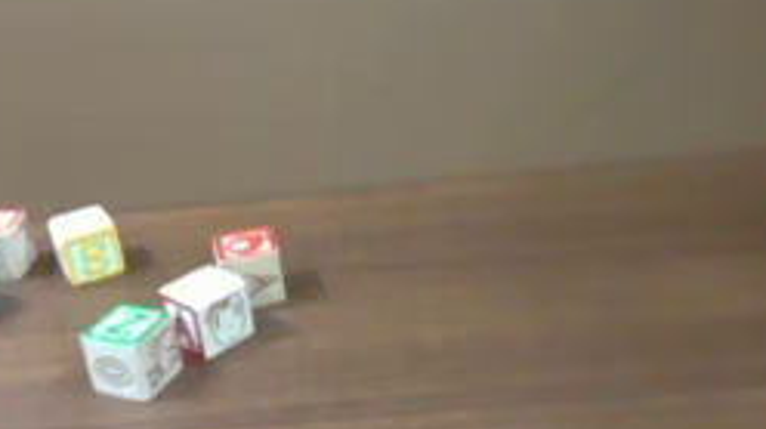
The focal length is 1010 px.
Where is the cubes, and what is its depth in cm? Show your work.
Location: (131, 344)
Edges: (120, 305), (144, 398)
Span in the image = sqrt((144 - 120)^2 + (398 - 305)^2) = 96 px
Actual span ≈ 4.3 cm
Depth = focal length * actual span / span in the image = 1010 * 4.3 / 96 = 45.2 cm
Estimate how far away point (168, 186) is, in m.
0.620
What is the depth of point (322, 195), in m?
0.626
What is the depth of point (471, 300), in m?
0.498
